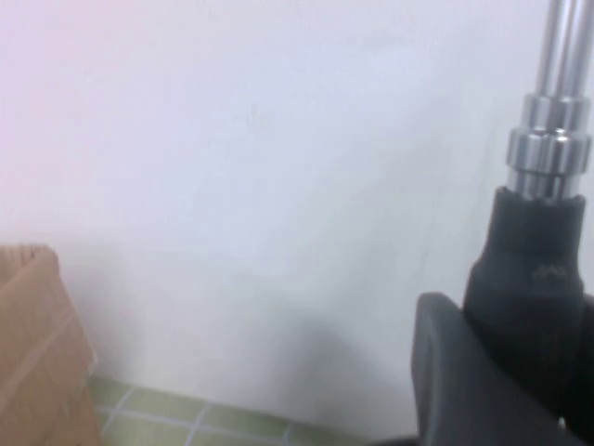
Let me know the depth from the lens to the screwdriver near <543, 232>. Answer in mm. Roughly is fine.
99 mm
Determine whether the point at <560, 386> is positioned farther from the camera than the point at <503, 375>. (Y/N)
Y
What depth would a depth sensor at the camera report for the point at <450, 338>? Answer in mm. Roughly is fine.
96 mm
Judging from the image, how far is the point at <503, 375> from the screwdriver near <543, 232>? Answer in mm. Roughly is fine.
29 mm
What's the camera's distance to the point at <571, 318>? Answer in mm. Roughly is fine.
100 mm
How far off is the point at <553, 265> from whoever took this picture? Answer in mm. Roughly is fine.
99 mm
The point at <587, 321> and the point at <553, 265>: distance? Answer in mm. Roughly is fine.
15 mm
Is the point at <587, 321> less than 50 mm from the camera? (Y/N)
N
